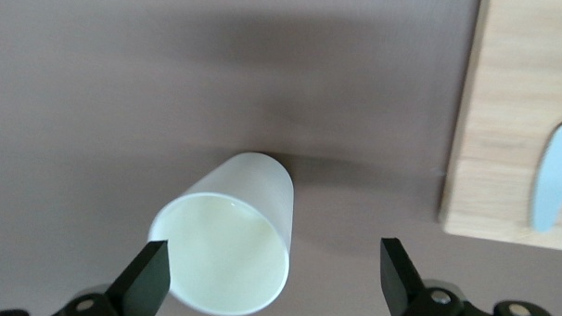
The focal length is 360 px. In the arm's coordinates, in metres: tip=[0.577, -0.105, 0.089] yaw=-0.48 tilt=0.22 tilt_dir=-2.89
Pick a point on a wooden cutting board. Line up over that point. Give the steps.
Wooden cutting board: at (533, 57)
Going straight down, the gripper lands at: (303, 165)
Gap right in the image ≈ 0.134 m
Gap up in the image ≈ 0.078 m
Image right, in the arm's axes = (cos(yaw), sin(yaw)) = (cos(-0.48), sin(-0.48)) = (0.887, -0.462)
Image up, in the arm's axes = (-sin(yaw), cos(yaw)) = (0.462, 0.887)
Move = gap right × image right + gap up × image up = 0.134 × (0.887, -0.462) + 0.078 × (0.462, 0.887) = (0.155, 0.007) m
Target = tip + move = (0.577, -0.105) + (0.155, 0.007) = (0.732, -0.098) m
Length of the move = √(0.155² + 0.007²) = 0.155 m
Lined up to begin with (within 0.02 m)? 0.155 ≥ 0.02, so no
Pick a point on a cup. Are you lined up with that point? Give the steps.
Cup: at (227, 247)
Going straight down, the gripper lands at: (303, 165)
Gap right in the image ≈ -0.045 m
Gap up in the image ≈ -0.045 m
Image right, in the arm's axes = (cos(yaw), sin(yaw)) = (cos(-0.48), sin(-0.48)) = (0.887, -0.462)
Image up, in the arm's axes = (-sin(yaw), cos(yaw)) = (0.462, 0.887)
Move = gap right × image right + gap up × image up = -0.045 × (0.887, -0.462) + (-0.045) × (0.462, 0.887) = (-0.061, -0.019) m
Target = tip + move = (0.577, -0.105) + (-0.061, -0.019) = (0.516, -0.124) m
Length of the move = √((-0.061)² + (-0.019)²) = 0.064 m
Lined up (within 0.02 m)? 0.064 ≥ 0.02, so no
